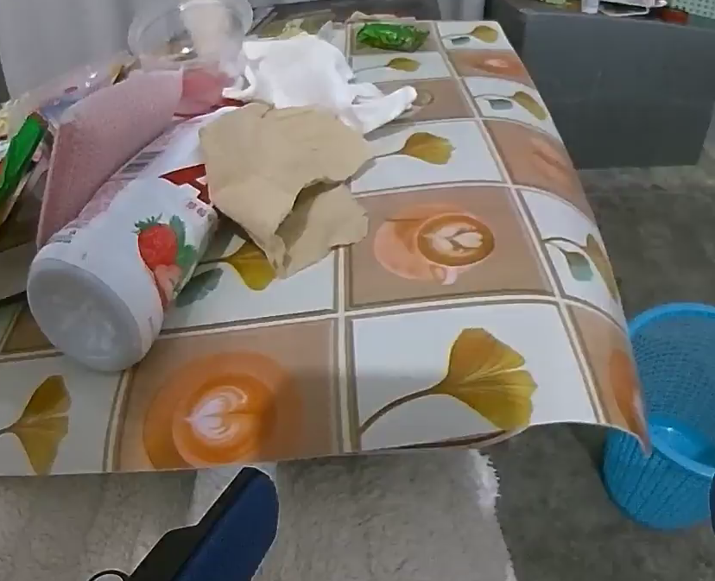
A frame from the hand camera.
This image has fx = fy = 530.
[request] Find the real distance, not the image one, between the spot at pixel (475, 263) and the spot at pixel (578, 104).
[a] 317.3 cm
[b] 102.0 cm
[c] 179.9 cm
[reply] [b] 102.0 cm
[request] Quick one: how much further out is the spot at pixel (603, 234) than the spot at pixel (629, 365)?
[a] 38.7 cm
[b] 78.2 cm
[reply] [b] 78.2 cm
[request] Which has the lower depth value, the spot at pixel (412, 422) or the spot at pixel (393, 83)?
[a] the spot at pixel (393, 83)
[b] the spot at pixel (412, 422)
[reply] [b] the spot at pixel (412, 422)
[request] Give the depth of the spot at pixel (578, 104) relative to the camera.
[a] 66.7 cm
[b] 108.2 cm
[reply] [b] 108.2 cm
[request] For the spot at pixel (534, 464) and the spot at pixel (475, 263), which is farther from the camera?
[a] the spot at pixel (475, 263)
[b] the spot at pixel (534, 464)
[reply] [b] the spot at pixel (534, 464)
